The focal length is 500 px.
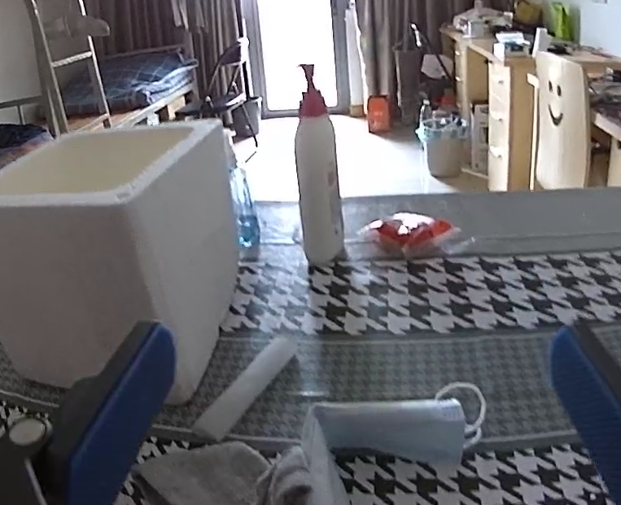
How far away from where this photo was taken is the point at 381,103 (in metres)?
3.418

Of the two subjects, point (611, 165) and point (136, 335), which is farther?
point (611, 165)

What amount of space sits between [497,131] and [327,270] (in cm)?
177.5

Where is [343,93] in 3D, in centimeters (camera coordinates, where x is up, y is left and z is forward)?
(130.3, -26.5, 395.2)

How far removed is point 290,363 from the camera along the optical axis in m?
0.376

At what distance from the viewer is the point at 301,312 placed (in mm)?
434

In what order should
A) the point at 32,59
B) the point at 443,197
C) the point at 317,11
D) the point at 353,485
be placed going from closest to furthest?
the point at 353,485, the point at 443,197, the point at 32,59, the point at 317,11

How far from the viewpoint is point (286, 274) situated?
493mm

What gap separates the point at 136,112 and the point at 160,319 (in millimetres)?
2902

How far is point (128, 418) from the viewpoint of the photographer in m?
0.091

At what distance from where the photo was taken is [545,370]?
0.330 metres

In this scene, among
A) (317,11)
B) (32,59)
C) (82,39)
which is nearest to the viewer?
(82,39)

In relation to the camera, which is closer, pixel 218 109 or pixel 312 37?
pixel 218 109

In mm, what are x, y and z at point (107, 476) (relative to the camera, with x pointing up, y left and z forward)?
(-42, 38, 80)

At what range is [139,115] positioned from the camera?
2.866 meters

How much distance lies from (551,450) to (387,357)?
0.144m

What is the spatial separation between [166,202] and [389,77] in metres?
3.626

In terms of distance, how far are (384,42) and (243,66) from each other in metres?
1.091

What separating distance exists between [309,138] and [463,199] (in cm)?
25.0

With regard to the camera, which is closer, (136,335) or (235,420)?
(136,335)

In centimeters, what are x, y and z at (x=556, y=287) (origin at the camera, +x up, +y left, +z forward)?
(-3.7, -22.1, 41.5)

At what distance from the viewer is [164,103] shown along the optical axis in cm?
322.1

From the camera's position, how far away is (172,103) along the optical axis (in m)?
3.398
